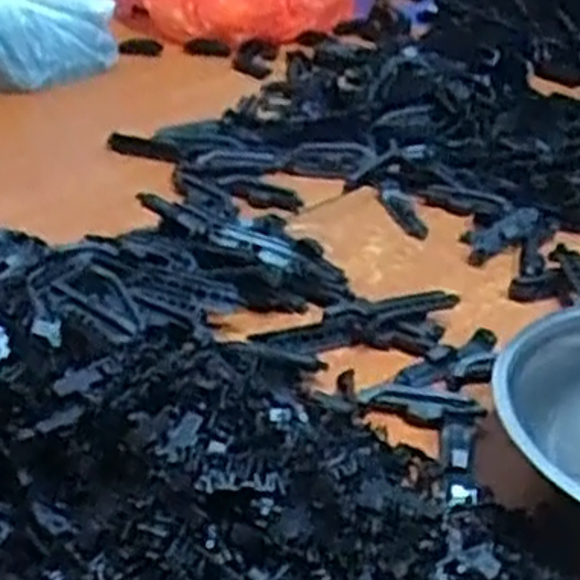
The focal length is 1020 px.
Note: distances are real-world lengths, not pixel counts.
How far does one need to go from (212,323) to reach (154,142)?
0.298 m

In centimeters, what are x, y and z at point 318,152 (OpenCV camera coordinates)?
(2.6, -12.2, 90.9)

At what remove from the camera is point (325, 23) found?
4.024 ft

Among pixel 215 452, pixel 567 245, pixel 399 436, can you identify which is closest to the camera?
pixel 215 452

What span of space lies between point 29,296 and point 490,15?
0.875 m

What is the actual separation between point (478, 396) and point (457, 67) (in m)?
0.463

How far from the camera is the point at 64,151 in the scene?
3.153 feet

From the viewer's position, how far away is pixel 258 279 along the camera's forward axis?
69.7 centimetres

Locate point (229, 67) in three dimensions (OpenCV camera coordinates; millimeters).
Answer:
(-68, -248, 1130)

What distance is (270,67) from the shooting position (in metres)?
1.106

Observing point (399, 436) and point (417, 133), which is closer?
point (399, 436)

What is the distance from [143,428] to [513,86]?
2.305ft

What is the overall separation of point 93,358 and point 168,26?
768mm

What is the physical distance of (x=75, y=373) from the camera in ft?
1.643

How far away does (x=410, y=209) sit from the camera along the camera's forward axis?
2.721ft

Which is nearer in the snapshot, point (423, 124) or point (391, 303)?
point (391, 303)

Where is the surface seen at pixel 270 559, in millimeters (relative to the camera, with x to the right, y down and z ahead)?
(-8, 114, 442)

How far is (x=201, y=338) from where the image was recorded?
62.1 centimetres

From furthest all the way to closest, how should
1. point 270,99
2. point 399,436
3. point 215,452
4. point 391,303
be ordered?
point 270,99 > point 391,303 > point 399,436 > point 215,452

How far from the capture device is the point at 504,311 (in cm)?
72.1

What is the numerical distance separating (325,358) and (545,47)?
0.665 metres

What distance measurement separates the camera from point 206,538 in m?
0.445

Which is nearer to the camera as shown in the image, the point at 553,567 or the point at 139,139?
the point at 553,567
